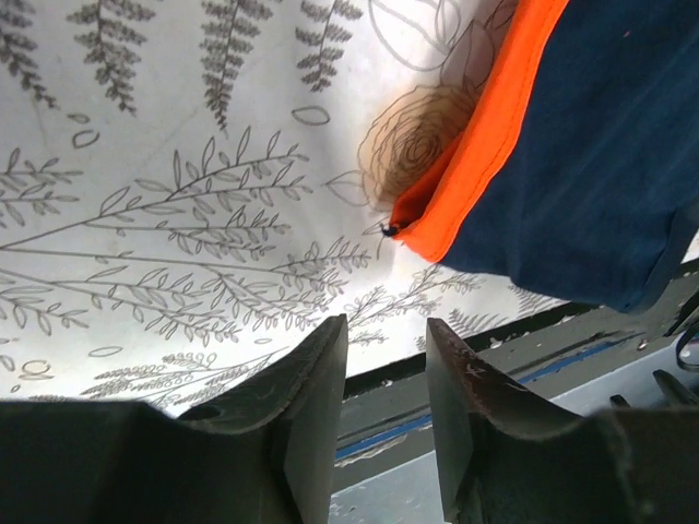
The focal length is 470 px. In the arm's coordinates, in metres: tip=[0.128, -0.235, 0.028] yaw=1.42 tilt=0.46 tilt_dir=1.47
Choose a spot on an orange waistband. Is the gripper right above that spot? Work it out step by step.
Orange waistband: at (431, 207)
Where the gripper would land: (358, 280)
Gap right in the image ≈ 0.018 m
Gap up in the image ≈ 0.037 m
Image right, in the arm's axes = (cos(yaw), sin(yaw)) = (cos(1.42), sin(1.42)) = (0.150, 0.989)
Image up, in the arm's axes = (-sin(yaw), cos(yaw)) = (-0.989, 0.150)
Move = gap right * image right + gap up * image up = 0.018 * (0.150, 0.989) + 0.037 * (-0.989, 0.150) = (-0.034, 0.023) m
New position = tip + move = (0.128, -0.235) + (-0.034, 0.023) = (0.094, -0.212) m
Distance to move = sqrt((-0.034)^2 + 0.023^2) = 0.041 m
Lined up (within 0.02 m)? 0.041 >= 0.02, so no
